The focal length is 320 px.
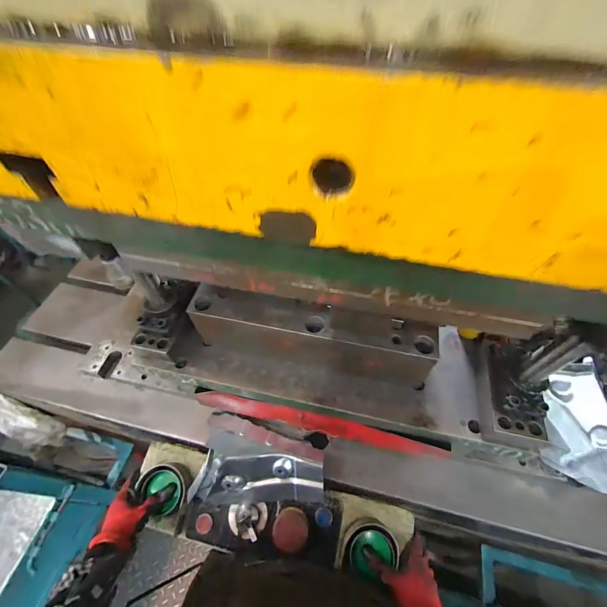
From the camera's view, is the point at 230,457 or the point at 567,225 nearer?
the point at 567,225

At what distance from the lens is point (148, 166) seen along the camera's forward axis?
0.19 metres

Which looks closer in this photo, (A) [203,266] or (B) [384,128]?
(B) [384,128]

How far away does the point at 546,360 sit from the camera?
1.299 ft

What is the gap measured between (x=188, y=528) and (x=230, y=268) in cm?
50.4

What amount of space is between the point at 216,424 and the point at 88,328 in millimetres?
403

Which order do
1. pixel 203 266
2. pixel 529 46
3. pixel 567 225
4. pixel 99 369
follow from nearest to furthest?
pixel 529 46 → pixel 567 225 → pixel 203 266 → pixel 99 369

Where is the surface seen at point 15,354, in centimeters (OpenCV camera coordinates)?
(-63.4, 11.3, 69.9)

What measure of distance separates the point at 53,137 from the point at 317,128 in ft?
0.53

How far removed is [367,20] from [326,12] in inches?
0.70

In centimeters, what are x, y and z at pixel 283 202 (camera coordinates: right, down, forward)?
(-1.2, -6.0, 18.8)

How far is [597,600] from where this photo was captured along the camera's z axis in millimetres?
1292

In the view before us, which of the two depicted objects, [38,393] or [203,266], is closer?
[203,266]

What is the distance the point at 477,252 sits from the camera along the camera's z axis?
184 millimetres

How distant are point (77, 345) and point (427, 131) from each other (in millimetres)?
824

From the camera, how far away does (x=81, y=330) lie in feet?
2.38

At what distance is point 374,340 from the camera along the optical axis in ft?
1.51

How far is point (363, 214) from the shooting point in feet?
0.60

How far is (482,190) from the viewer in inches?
6.04

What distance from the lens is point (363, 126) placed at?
145 millimetres

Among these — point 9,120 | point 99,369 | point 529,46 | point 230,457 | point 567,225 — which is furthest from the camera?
point 99,369

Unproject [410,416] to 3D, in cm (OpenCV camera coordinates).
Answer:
(16.9, 17.8, 50.0)

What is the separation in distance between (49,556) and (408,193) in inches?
42.06
